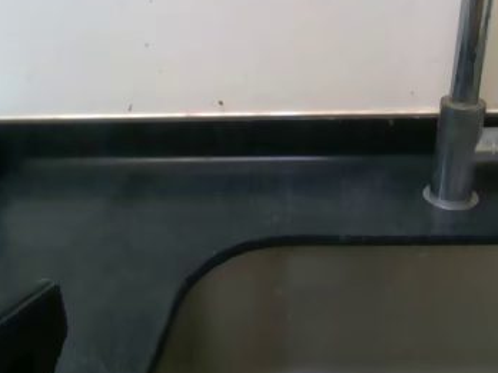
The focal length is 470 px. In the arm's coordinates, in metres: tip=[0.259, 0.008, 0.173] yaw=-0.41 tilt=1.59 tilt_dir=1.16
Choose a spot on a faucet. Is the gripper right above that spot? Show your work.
Faucet: pixel (470, 143)
Spot straight below the gripper: below the picture
Gap right in the picture: about 0.135 m
Gap up in the picture: about 0.283 m
Picture right, in the arm's axes = (cos(yaw), sin(yaw)) = (cos(-0.41), sin(-0.41)) = (0.917, -0.399)
Picture up, in the arm's axes = (-sin(yaw), cos(yaw)) = (0.399, 0.917)
Move = gap right * picture right + gap up * picture up = 0.135 * (0.917, -0.399) + 0.283 * (0.399, 0.917) = (0.237, 0.206) m
New position = tip + move = (0.259, 0.008) + (0.237, 0.206) = (0.496, 0.214) m
Distance to move = sqrt(0.237^2 + 0.206^2) = 0.314 m
Lined up (within 0.02 m)? 0.314 >= 0.02, so no
